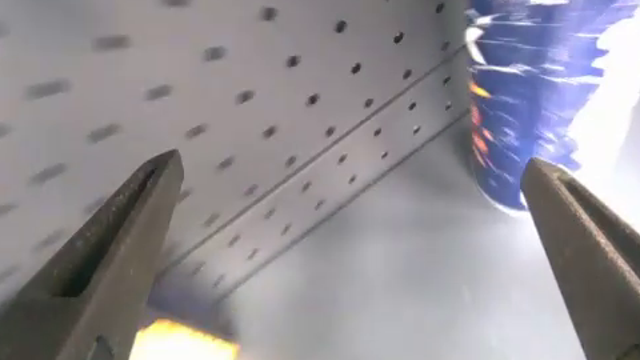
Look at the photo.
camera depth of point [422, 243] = 249 mm.
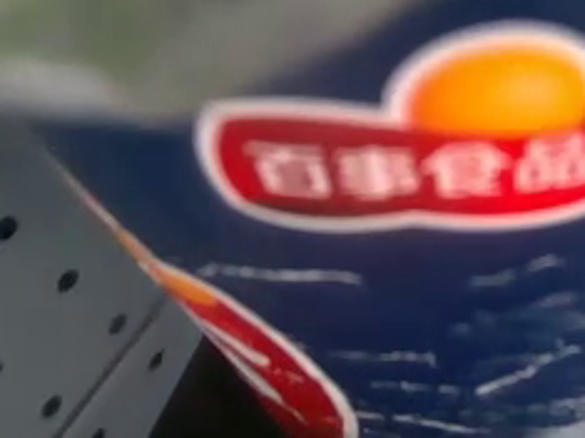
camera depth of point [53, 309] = 199 mm.
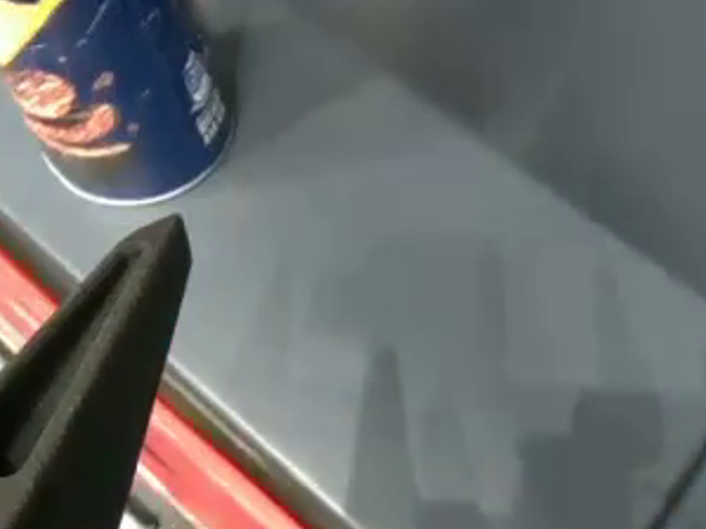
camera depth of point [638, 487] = 238 mm.
